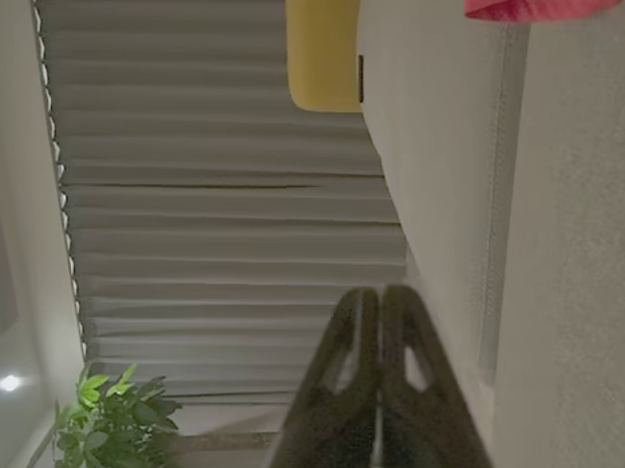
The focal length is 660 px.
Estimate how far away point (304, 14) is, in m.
2.765
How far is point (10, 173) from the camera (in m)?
3.808
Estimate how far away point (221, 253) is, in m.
4.098
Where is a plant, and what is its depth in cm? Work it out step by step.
Pixel: (113, 437)
Opposite edges: (55, 449), (171, 446)
Span in pixels = √((171 − 55)² + (449 − 446)²) = 116 px
True span ≈ 60.1 cm
Distance from the camera = focal length × true span ÷ span in pixels = 660 × 60.1 ÷ 116 = 341.9 cm
